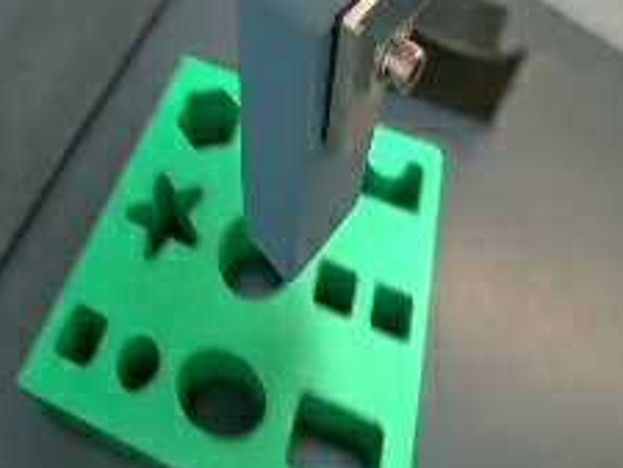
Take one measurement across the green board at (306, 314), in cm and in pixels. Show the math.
Real span ≈ 22.7 cm
Edges: (104, 213), (419, 370)
Span in the image = √((419 − 104)² + (370 − 213)²) = 352 px
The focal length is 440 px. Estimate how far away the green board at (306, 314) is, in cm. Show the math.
Distance from the camera = focal length × real span / span in the image = 440 × 22.7 / 352 = 28.4 cm
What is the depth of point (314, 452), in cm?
28.8
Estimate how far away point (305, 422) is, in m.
0.29
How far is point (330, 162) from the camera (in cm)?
15.5
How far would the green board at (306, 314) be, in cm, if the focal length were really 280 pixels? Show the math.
Distance from the camera = focal length × real span / span in the image = 280 × 22.7 / 352 = 18.1 cm
